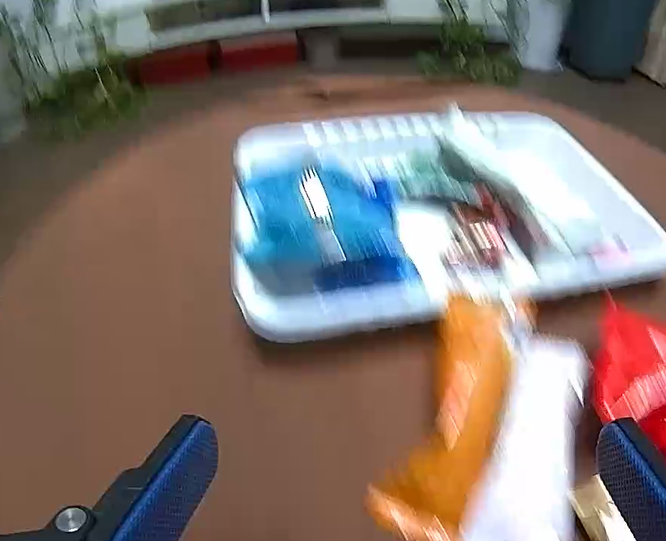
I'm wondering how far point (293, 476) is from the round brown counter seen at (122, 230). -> ~243 millimetres
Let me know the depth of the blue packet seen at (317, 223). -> 240 millimetres.
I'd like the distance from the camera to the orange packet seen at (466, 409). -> Somewhere near 189 millimetres.
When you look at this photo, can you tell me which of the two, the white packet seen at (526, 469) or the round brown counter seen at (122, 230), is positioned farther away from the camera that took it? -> the round brown counter
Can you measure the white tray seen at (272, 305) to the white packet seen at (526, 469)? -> They're about 146 millimetres apart.
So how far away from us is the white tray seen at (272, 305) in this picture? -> I'd estimate 235 millimetres.
